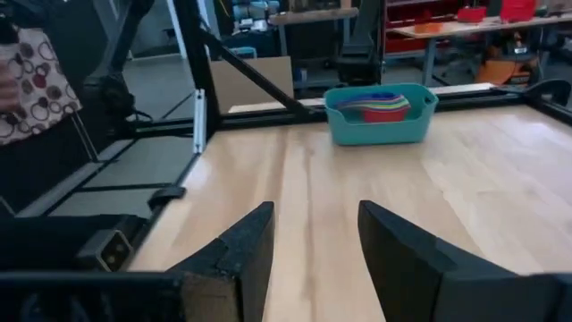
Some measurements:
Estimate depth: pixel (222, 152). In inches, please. 23.2
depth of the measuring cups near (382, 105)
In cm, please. 54.5
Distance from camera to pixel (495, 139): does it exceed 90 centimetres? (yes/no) no
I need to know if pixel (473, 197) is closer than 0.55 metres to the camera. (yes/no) yes
